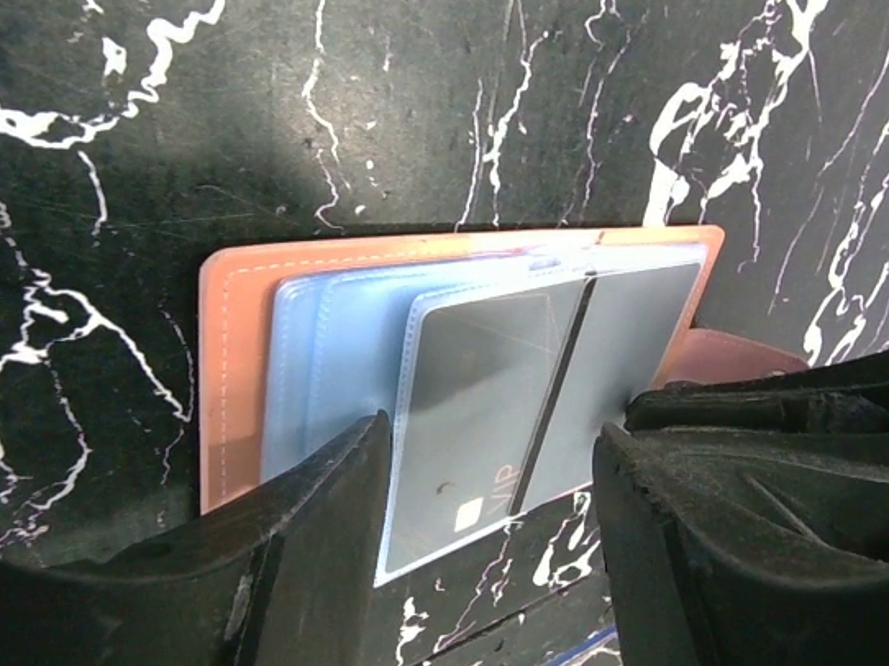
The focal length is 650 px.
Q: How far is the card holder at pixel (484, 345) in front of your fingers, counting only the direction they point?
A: 0.023 m
